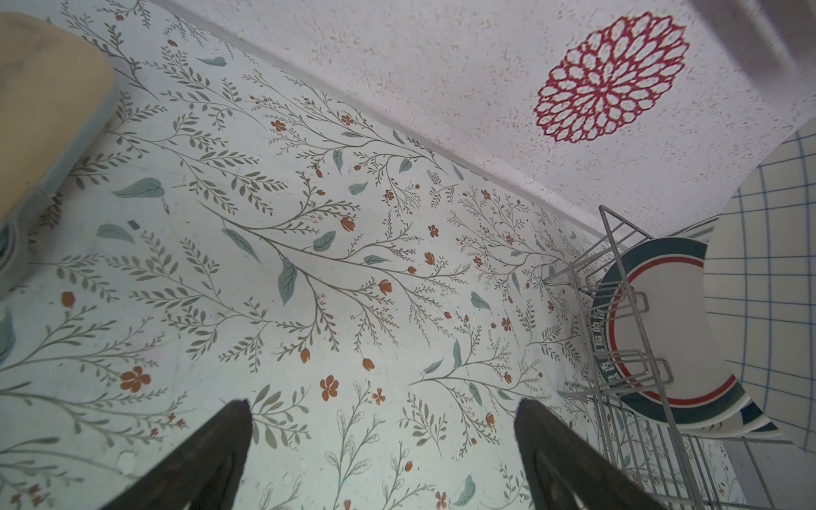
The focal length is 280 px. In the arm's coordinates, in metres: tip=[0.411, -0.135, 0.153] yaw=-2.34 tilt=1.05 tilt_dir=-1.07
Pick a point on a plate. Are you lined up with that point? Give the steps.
Plate: at (706, 395)
Going straight down, the gripper lands at: (297, 418)
Offset right in the picture ≈ 0.369 m
Offset up in the picture ≈ 0.016 m
Picture right, in the arm's axes = (cos(yaw), sin(yaw)) = (cos(-2.34), sin(-2.34)) = (-0.696, -0.718)
Picture up, in the arm's axes = (-sin(yaw), cos(yaw)) = (0.718, -0.696)
Move = offset right * picture right + offset up * picture up = 0.369 * (-0.696, -0.718) + 0.016 * (0.718, -0.696) = (-0.245, -0.276) m
Target = tip + move = (0.411, -0.135) + (-0.245, -0.276) = (0.166, -0.411) m
Distance to move = sqrt((-0.245)^2 + (-0.276)^2) = 0.369 m
Lined up (within 0.02 m)? 0.369 >= 0.02, so no
